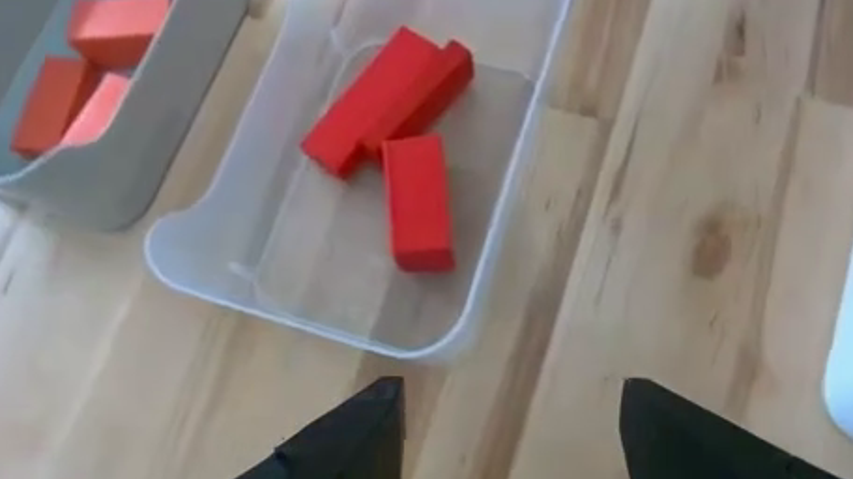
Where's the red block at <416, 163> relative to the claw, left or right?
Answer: The answer is left.
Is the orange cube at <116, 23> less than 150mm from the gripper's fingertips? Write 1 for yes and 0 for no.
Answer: 0
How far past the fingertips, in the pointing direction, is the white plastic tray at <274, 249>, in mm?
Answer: The white plastic tray at <274, 249> is 225mm ahead.
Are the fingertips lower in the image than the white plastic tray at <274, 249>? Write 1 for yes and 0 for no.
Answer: 1.
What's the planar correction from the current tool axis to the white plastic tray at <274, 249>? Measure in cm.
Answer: It's 11.8cm left and 3.0cm down in the gripper's frame.
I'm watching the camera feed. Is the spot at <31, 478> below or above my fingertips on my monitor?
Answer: The spot at <31, 478> appears below the fingertips in the picture.
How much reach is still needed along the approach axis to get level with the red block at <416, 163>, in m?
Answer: 0.210m forward.
